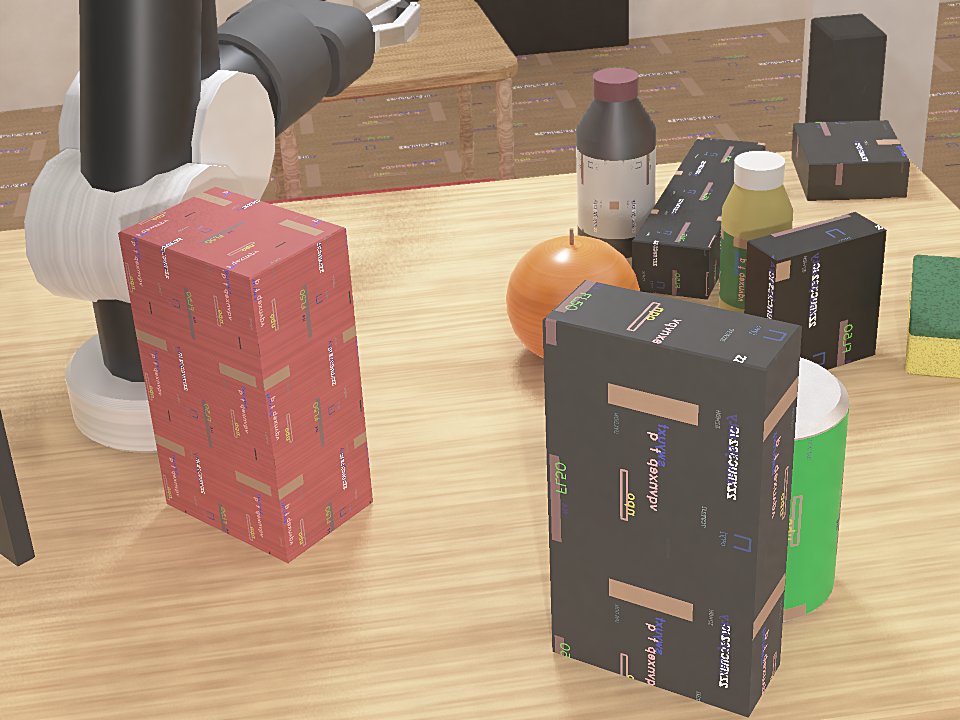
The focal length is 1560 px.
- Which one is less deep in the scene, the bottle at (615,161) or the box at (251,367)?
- the box
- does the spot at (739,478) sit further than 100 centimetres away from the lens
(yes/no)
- no
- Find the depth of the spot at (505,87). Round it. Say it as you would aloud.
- two hundred sixty-nine centimetres
